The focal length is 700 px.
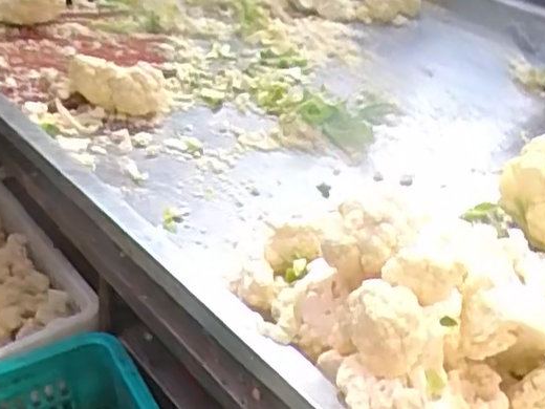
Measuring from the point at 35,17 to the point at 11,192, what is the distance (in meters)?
0.345

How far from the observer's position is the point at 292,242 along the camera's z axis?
26.22 inches

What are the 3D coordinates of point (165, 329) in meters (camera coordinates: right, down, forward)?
(-0.108, 0.126, 0.706)

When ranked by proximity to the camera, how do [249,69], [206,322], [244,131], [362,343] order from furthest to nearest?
[249,69], [244,131], [206,322], [362,343]

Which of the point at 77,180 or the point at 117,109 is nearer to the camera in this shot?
the point at 77,180

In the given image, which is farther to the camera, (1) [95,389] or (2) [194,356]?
(1) [95,389]

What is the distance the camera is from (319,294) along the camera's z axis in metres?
0.599

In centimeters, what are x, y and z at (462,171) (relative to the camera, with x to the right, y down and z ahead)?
(26.5, -4.6, 95.9)

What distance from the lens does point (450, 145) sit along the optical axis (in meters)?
1.018

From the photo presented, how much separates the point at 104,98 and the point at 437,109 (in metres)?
0.539

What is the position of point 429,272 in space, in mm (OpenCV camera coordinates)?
(116, 50, 509)

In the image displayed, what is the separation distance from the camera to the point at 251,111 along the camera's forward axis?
110.2 cm

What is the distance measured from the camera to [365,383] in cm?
50.8

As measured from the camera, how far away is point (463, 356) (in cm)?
57.4

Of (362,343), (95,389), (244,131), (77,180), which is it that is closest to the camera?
(362,343)

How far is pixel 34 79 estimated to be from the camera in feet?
3.689

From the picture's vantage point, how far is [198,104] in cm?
112.9

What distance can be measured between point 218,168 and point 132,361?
29.4 cm

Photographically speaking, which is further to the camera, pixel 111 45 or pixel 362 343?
pixel 111 45

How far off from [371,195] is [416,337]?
464 millimetres

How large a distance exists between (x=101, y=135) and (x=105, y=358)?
0.338 metres

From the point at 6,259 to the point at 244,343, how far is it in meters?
0.552

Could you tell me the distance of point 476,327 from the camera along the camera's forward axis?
1.733 ft
